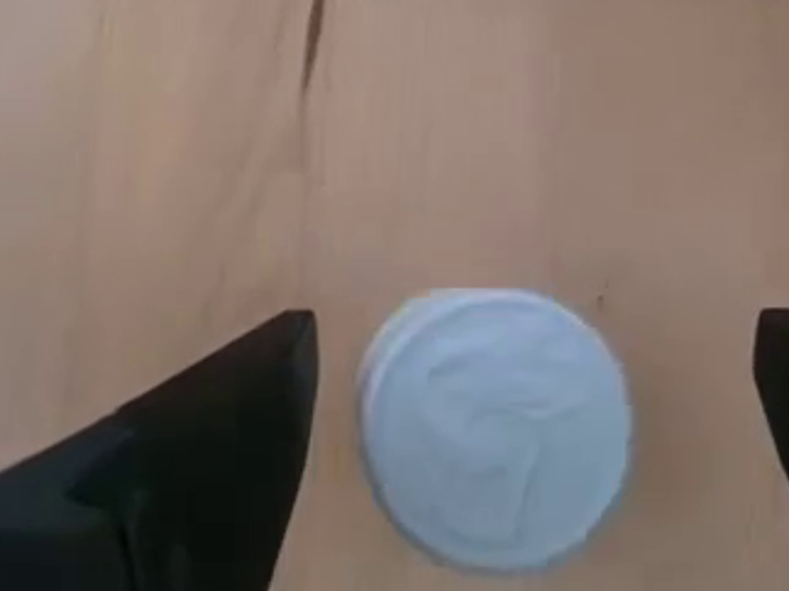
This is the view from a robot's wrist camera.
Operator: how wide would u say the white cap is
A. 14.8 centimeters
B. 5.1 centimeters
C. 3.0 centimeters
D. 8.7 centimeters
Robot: C.
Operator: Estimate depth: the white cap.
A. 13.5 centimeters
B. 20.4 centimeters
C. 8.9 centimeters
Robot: C.
